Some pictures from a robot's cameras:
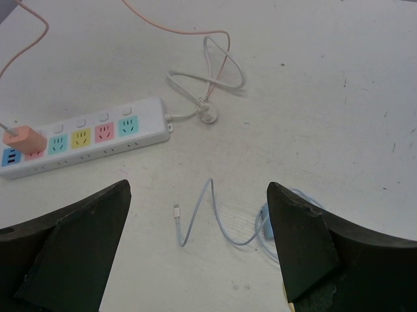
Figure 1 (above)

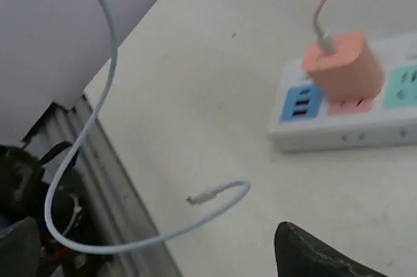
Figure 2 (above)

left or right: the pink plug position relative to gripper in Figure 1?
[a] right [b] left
b
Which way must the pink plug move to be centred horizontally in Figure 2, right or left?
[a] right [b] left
b
